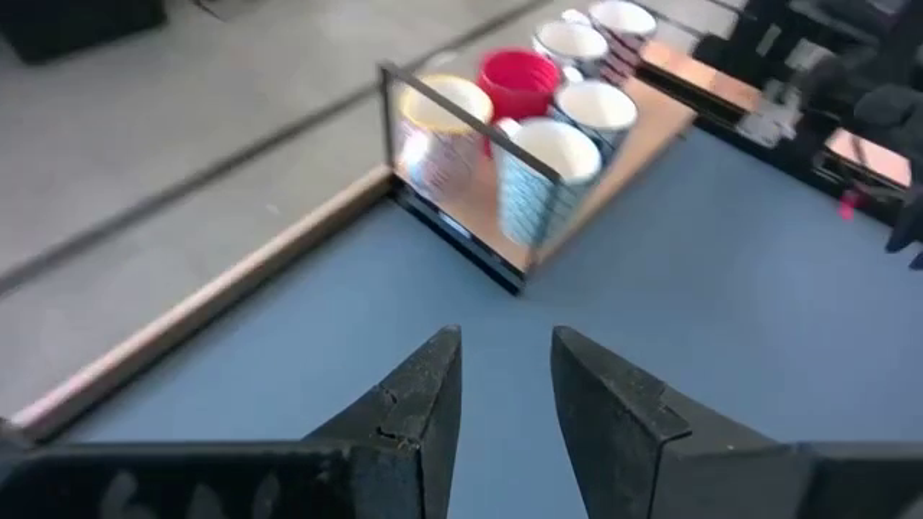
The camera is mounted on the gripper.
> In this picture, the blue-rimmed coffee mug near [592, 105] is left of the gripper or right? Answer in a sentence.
For the blue-rimmed coffee mug near [592, 105], it's right.
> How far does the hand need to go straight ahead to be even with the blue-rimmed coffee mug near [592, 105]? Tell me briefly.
Still 399 millimeters.
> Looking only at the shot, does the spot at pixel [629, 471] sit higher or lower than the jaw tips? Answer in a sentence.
The spot at pixel [629, 471] is lower in the shot.
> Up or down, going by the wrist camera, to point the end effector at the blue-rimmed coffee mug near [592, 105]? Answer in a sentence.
Shift up, then it points at the blue-rimmed coffee mug near [592, 105].
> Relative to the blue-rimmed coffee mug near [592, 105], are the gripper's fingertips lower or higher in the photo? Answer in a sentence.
In the photo, the gripper's fingertips appear lower than the blue-rimmed coffee mug near [592, 105].
